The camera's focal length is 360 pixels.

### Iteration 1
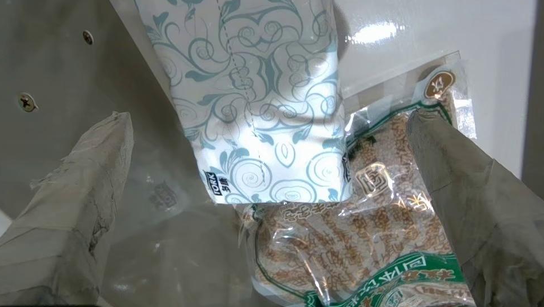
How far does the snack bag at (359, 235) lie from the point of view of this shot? 27.5 centimeters
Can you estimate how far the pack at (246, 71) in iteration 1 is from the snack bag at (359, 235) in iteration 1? 14.9 centimeters

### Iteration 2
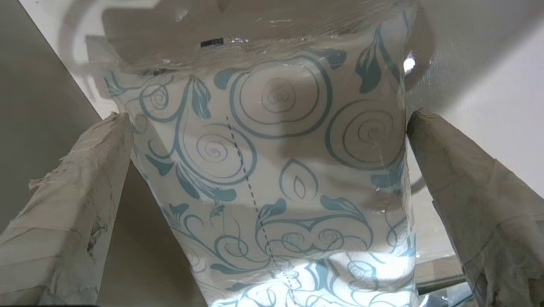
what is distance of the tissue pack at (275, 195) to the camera 11.9 centimeters
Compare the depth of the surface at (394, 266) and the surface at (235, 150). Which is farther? the surface at (394, 266)
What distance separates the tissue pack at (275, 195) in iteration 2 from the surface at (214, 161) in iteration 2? 2.3 centimeters
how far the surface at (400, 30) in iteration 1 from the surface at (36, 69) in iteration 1 20.7 centimeters

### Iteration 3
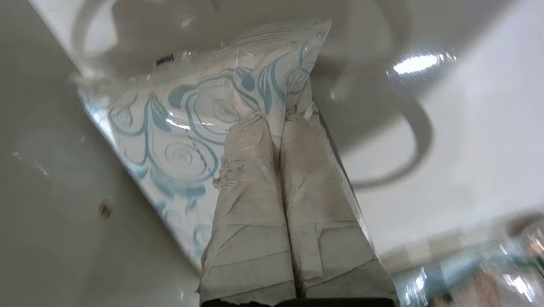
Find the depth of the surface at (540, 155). 18.5 centimeters
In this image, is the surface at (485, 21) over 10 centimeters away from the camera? yes
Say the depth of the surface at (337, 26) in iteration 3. 16.0 centimeters
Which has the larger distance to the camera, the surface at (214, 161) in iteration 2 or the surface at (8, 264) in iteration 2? the surface at (214, 161) in iteration 2
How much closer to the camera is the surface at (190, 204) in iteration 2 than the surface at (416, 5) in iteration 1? 8.9 centimeters
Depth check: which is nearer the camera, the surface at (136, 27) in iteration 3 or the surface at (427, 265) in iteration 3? the surface at (136, 27) in iteration 3
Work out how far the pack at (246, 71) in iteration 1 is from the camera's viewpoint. 20.5 centimeters
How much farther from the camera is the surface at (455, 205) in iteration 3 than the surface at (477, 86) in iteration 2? 6.1 centimeters
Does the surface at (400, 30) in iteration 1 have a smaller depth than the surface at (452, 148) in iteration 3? no
